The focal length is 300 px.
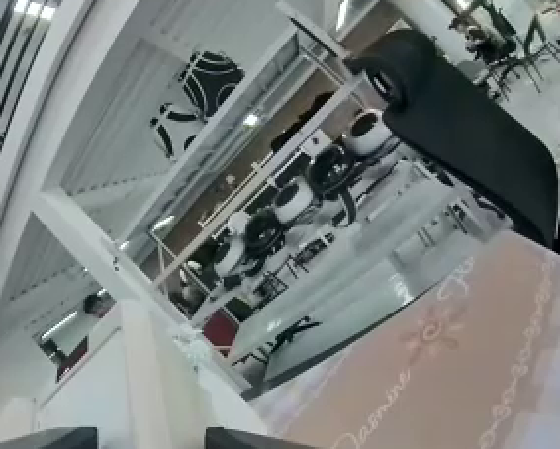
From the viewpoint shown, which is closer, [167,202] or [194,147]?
[194,147]

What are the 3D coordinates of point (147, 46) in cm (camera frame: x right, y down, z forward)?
(-96.4, -154.6, 223.9)

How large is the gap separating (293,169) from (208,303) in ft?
15.66

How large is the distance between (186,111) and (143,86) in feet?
3.88

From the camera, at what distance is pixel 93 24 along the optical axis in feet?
4.93

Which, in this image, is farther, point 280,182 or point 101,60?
point 280,182

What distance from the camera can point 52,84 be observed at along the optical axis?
160.9cm

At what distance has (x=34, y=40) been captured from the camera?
176.4 centimetres

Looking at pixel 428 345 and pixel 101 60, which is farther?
pixel 101 60

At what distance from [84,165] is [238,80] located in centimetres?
197.8

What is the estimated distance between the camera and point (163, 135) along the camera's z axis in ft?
6.24

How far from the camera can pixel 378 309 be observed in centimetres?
233.7

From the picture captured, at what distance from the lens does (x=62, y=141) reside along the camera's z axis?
1.74 meters

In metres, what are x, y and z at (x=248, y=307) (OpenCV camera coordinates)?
(-0.291, 0.835, 3.003)

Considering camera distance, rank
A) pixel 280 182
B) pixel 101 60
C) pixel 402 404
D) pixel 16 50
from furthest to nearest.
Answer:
pixel 280 182, pixel 16 50, pixel 101 60, pixel 402 404

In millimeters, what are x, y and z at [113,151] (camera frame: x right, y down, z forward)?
(-1776, -903, 3018)

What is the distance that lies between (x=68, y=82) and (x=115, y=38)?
0.45 metres

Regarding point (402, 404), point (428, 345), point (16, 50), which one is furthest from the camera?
point (16, 50)

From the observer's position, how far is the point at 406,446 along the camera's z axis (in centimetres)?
29.9

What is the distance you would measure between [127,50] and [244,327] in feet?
7.70

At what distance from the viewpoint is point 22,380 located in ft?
9.92

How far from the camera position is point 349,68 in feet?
5.11

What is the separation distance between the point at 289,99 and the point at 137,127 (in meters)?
3.84
